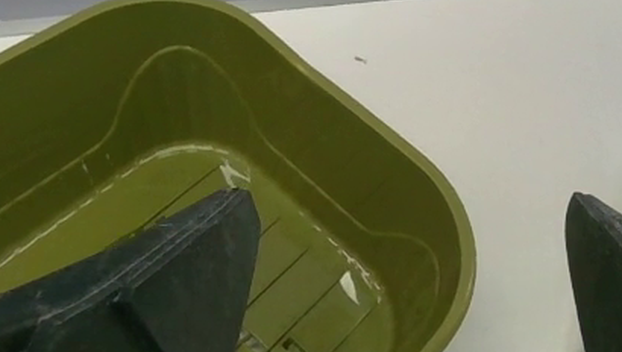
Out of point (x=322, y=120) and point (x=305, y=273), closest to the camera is point (x=322, y=120).
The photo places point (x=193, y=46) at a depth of 43.7 centimetres.
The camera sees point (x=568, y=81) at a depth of 60.9 centimetres.
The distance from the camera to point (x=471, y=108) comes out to 58.6 centimetres.
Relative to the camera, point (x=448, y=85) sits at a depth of 59.7 centimetres.
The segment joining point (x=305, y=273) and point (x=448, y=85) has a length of 23.1 centimetres.
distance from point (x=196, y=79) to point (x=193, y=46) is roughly 3.0 centimetres
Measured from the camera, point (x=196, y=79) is 46.1 centimetres away.
